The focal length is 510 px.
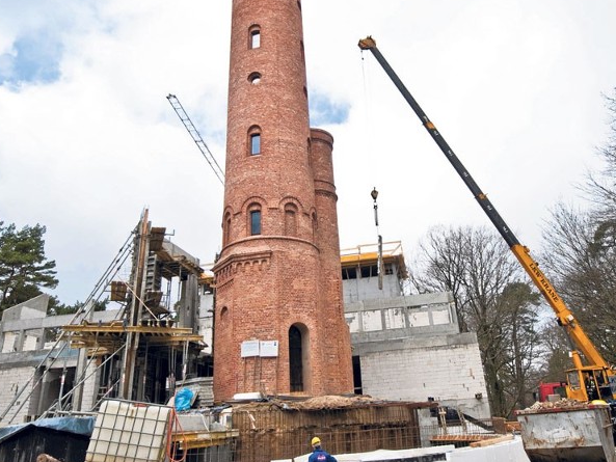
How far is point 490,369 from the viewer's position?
29.3 m

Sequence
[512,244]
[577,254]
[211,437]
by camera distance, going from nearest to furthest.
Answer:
1. [211,437]
2. [512,244]
3. [577,254]

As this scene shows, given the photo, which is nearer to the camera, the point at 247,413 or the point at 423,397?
the point at 247,413

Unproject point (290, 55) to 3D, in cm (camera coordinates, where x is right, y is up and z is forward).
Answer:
(-74, 739, 2152)

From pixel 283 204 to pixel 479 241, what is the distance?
18667 mm

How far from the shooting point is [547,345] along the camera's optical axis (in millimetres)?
34245

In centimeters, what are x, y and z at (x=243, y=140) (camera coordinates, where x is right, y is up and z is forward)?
(-252, 353, 2000)

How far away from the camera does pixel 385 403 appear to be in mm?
15963

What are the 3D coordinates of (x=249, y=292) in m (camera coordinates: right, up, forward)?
(-1.99, -2.10, 17.48)

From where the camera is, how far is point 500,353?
2976 cm

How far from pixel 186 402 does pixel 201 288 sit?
21.6 metres

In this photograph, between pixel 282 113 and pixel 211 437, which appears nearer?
pixel 211 437

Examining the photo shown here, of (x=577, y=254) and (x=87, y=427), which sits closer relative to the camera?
(x=87, y=427)

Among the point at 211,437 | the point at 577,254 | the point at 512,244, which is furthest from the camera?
the point at 577,254

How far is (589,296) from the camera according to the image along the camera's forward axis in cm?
2311

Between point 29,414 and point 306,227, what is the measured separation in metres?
16.8

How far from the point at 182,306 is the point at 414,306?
12.2 meters

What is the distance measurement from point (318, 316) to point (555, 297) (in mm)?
8807

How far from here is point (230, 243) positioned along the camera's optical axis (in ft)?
61.7

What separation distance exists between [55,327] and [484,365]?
24651 mm

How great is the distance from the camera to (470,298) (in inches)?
1247

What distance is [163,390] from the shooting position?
24288 mm

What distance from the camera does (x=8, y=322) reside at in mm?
29637
